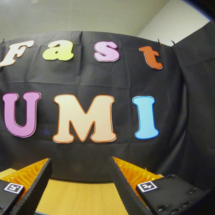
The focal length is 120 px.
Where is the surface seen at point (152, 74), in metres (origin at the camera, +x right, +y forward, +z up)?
(0.377, 0.844, 0.297)

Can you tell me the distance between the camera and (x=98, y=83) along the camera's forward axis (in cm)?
73.1

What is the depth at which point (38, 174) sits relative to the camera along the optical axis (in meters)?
0.089

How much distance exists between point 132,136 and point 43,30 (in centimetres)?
265.7

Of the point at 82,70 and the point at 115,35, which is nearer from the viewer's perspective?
the point at 82,70

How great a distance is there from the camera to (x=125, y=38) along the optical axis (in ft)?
2.918

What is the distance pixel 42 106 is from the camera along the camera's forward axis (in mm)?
583

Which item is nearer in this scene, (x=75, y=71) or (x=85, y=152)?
(x=85, y=152)

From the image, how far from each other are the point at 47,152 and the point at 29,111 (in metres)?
0.295

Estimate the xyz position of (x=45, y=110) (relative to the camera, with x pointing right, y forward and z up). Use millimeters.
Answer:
(-354, 586, -22)

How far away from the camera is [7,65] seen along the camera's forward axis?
570 mm

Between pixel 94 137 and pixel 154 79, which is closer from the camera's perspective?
pixel 94 137

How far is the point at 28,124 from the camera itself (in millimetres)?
530

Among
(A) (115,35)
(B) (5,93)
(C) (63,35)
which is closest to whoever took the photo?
(B) (5,93)

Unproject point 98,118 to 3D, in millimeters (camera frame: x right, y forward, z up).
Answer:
(-51, 679, -74)

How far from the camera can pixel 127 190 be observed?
7.5cm

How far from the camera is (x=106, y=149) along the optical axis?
649mm

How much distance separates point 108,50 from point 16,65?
0.725 meters

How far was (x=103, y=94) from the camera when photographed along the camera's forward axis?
0.724 metres

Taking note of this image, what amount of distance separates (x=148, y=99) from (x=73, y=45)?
730 millimetres

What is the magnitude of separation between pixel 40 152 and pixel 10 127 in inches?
10.34

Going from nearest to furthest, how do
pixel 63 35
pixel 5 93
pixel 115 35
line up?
pixel 5 93 → pixel 63 35 → pixel 115 35

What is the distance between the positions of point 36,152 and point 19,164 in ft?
0.625
